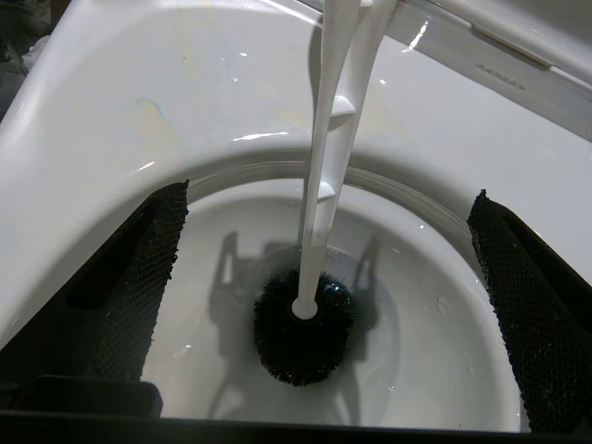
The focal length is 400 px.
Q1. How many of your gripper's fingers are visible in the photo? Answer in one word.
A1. Two

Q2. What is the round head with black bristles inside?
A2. The round head with black bristles is inside the white toilet bowl.

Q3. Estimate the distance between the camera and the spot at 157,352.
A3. The z-distance from the camera to the spot at 157,352 is 29.7 cm.

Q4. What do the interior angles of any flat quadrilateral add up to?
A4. The interior angles of any flat quadrilateral add up to 360 degrees.

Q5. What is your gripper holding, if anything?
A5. My gripper isn't holding anything, as its jaws are open.

